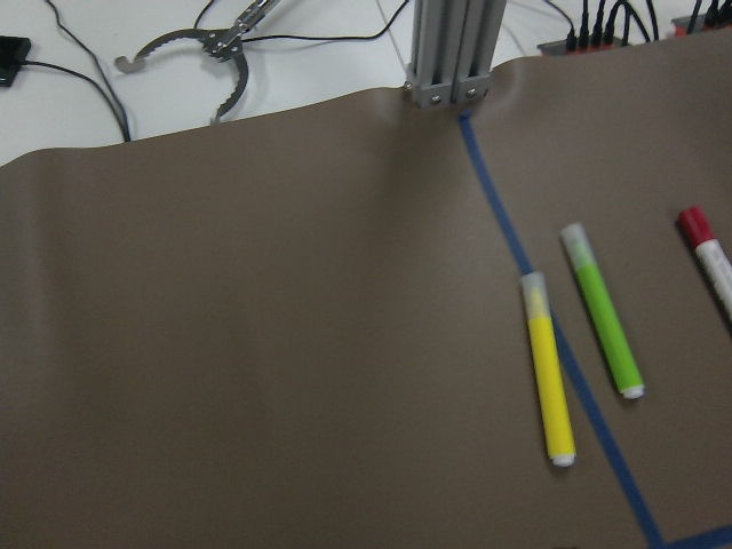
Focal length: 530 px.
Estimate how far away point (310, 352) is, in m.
0.359
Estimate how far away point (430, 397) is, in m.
0.349
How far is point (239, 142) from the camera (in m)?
0.444
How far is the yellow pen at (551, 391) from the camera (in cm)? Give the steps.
Actual span ≈ 13.6 cm
Endpoints: (531, 272), (564, 465)
Span in the image = √((564 - 531)² + (465 - 272)²) = 196 px
Depth = focal length · actual span / span in the image = 530 · 13.6 / 196 = 36.8 cm
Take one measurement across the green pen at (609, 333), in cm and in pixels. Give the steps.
Actual span ≈ 13.8 cm
Endpoints: (568, 226), (635, 398)
Span in the image = √((635 - 568)² + (398 - 226)²) = 185 px
